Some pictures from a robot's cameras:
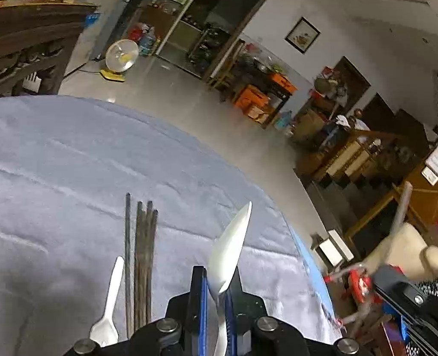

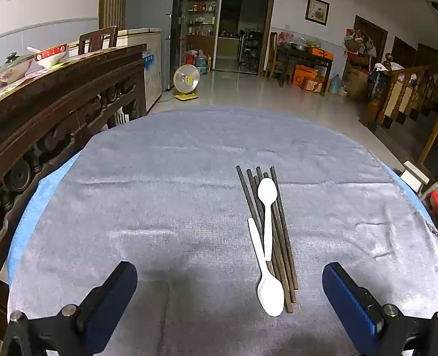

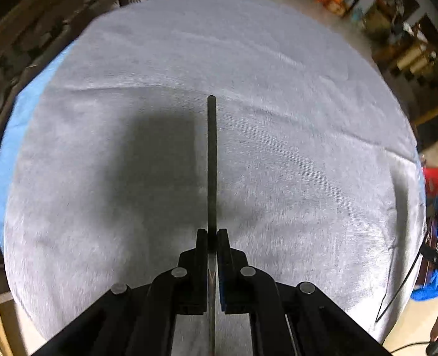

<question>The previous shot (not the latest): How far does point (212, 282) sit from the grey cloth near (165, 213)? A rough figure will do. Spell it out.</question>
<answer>Twelve centimetres.</answer>
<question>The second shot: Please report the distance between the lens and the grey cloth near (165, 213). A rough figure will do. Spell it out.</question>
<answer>Twenty-nine centimetres.</answer>
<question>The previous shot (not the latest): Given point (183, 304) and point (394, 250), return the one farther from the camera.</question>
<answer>Point (394, 250).</answer>
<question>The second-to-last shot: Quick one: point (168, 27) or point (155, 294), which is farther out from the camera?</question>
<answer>Point (168, 27).</answer>
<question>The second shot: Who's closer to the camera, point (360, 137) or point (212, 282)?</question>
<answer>Point (212, 282).</answer>
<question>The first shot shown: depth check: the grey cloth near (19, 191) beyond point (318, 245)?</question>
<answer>No.</answer>
